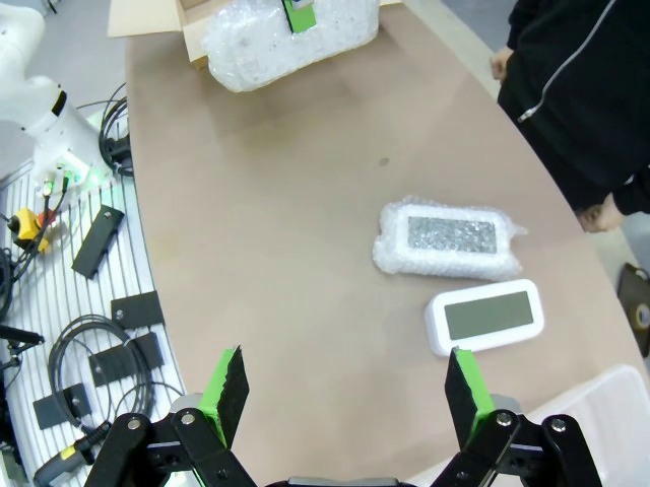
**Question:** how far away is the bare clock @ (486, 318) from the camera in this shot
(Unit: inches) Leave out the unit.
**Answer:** 15.1

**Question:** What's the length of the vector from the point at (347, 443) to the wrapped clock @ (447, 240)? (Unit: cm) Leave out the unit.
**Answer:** 26.4

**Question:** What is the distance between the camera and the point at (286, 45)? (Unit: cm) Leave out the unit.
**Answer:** 28.4

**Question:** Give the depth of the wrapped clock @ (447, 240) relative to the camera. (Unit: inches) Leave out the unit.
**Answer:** 16.2

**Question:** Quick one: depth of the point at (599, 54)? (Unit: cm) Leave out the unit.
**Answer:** 35.7

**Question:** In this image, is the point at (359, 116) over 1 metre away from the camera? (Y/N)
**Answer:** N

